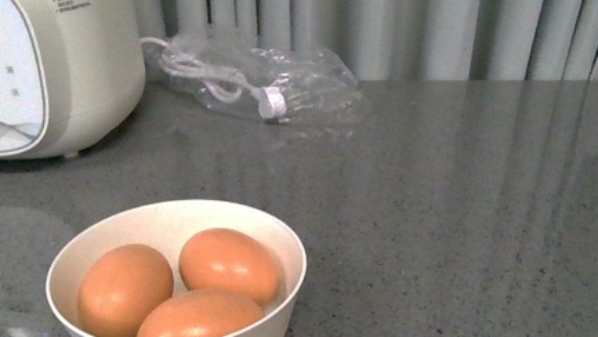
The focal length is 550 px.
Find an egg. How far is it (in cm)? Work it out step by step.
Pixel: (199, 315)
Edges: (140, 330), (254, 301)
Span in the image = √((254 − 140)² + (330 − 301)²) = 118 px
Real span ≈ 4.9 cm
Distance from the camera = focal length × real span / span in the image = 550 × 4.9 / 118 = 22.8 cm
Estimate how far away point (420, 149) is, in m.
0.484
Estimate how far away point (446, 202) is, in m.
0.400
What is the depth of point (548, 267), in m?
0.329
